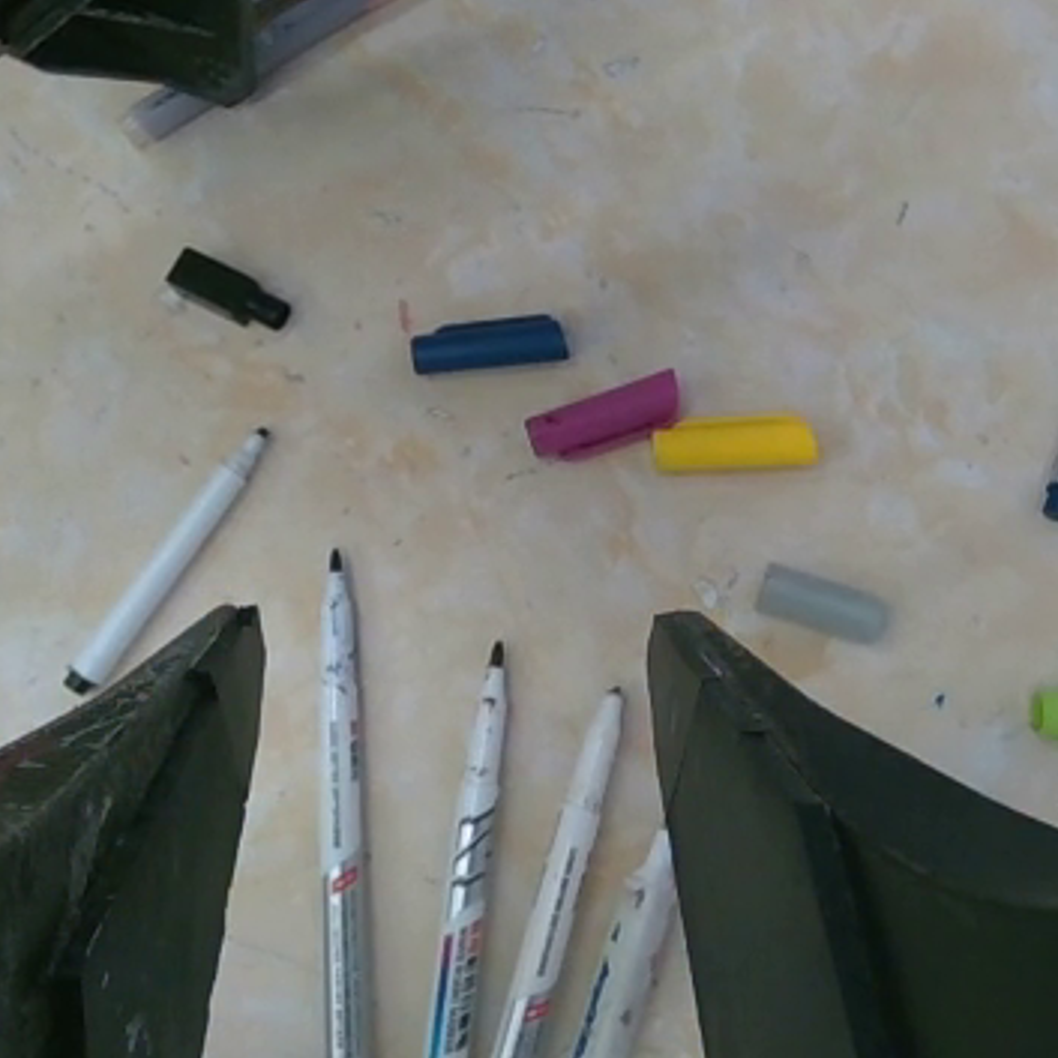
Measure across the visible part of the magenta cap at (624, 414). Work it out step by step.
Actual size ≈ 4.0 cm
Edge pixels: (535, 446), (679, 395)
Size in the image = √((679 − 535)² + (446 − 395)²) = 153 px
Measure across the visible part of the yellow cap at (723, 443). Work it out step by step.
Actual size ≈ 4.1 cm
Edge pixels: (654, 447), (816, 440)
Size in the image = √((816 − 654)² + (447 − 440)²) = 162 px
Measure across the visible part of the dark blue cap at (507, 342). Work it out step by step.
Actual size ≈ 4.1 cm
Edge pixels: (411, 352), (563, 337)
Size in the image = √((563 − 411)² + (352 − 337)²) = 153 px
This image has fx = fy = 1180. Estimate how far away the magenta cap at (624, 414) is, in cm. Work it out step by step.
Distance from the camera = focal length × actual size ÷ size in the image = 1180 × 4.0 ÷ 153 = 30.8 cm
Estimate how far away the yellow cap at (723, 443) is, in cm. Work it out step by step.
Distance from the camera = focal length × actual size ÷ size in the image = 1180 × 4.1 ÷ 162 = 29.9 cm
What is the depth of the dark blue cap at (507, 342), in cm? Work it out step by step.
Distance from the camera = focal length × actual size ÷ size in the image = 1180 × 4.1 ÷ 153 = 31.6 cm
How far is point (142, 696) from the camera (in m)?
0.111
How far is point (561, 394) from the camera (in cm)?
32.1
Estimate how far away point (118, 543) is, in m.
0.322
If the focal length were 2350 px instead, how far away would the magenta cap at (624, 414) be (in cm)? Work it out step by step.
Distance from the camera = focal length × actual size ÷ size in the image = 2350 × 4.0 ÷ 153 = 61.4 cm
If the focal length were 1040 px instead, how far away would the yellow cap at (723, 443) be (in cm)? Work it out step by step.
Distance from the camera = focal length × actual size ÷ size in the image = 1040 × 4.1 ÷ 162 = 26.3 cm
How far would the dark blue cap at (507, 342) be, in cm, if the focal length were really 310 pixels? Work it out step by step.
Distance from the camera = focal length × actual size ÷ size in the image = 310 × 4.1 ÷ 153 = 8.3 cm
